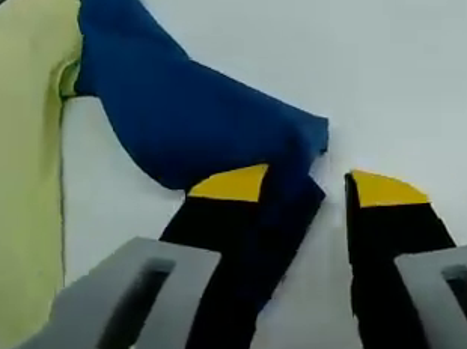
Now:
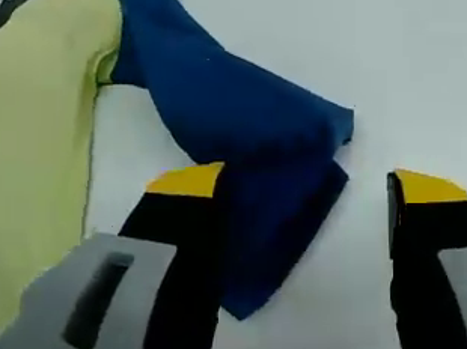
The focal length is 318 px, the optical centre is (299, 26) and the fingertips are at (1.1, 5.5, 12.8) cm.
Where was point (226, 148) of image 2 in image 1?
[193, 164]
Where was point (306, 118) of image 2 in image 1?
[271, 126]
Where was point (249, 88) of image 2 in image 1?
[212, 97]
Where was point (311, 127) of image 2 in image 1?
[277, 136]
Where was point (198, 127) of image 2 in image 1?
[162, 142]
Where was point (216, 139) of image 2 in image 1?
[182, 154]
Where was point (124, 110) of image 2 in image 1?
[89, 124]
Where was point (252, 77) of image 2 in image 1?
[215, 85]
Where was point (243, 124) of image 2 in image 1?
[209, 137]
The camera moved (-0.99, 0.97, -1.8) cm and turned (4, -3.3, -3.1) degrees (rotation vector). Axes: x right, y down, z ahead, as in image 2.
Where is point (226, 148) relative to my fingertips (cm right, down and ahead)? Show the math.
Match in image 1: (193, 164)
Lens distortion: too large to triangulate
Depth by eye ~ 13.8 cm
Right of the camera ~ -3.4 cm
Down from the camera ~ 5.7 cm
From the fingertips = (right, down, depth) - fingertips = (-3.4, 5.7, 13.8) - (1.1, 5.5, 12.8) = (-4.5, 0.2, 1.0) cm
Would closing now pinch that exact spot? maybe
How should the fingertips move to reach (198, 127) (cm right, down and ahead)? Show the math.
Match in image 1: (162, 142)
Lens distortion: too large to triangulate
Depth by eye ~ 14.4 cm
Right of the camera ~ -4.9 cm
Down from the camera ~ 4.9 cm
From the fingertips = (right, down, depth) - fingertips = (-4.9, 4.9, 14.4) - (1.1, 5.5, 12.8) = (-6.0, -0.6, 1.6) cm
Would closing now pinch that exact spot? no
